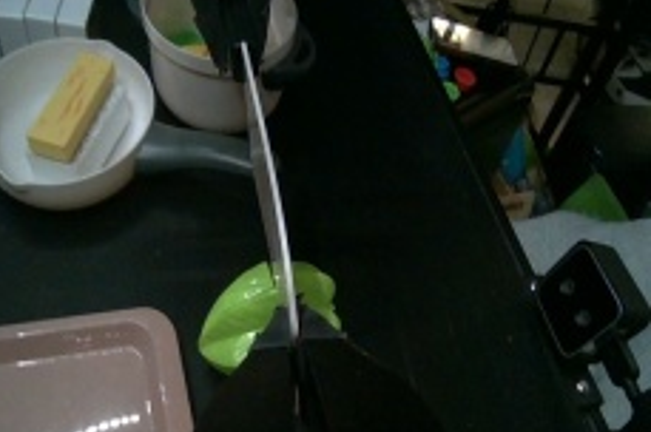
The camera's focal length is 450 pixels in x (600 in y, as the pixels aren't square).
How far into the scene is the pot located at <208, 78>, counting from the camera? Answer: 305 mm
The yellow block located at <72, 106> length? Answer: 74 mm
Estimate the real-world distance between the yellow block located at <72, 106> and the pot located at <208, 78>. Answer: 89 mm
